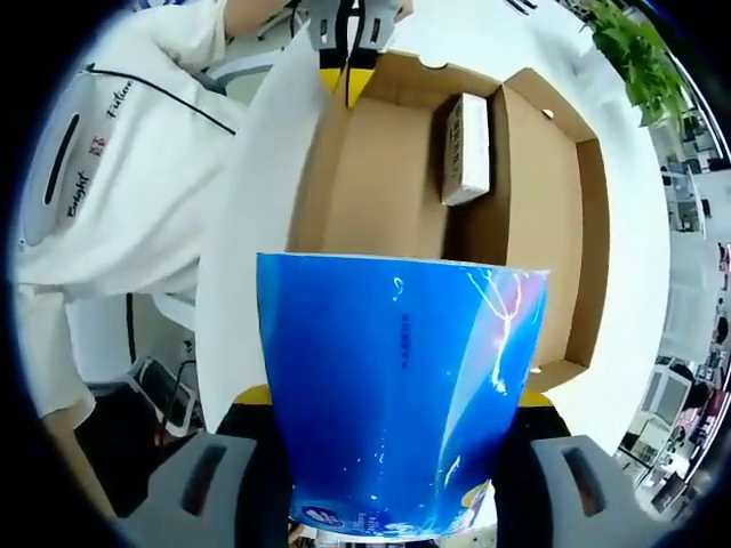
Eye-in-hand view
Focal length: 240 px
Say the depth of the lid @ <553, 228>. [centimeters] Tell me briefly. The range from the camera to the lid @ <553, 228> is 19.3 centimeters.
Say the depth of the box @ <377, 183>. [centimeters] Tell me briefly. The range from the camera to the box @ <377, 183> is 24.3 centimeters.
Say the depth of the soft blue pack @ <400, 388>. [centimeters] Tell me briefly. The range from the camera to the soft blue pack @ <400, 388> is 6.1 centimeters.
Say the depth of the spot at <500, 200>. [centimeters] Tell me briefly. The range from the camera to the spot at <500, 200> is 18.2 centimeters.
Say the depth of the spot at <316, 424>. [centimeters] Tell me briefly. The range from the camera to the spot at <316, 424> is 6.1 centimeters.
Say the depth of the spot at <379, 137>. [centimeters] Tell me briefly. The range from the camera to the spot at <379, 137> is 24.1 centimeters.
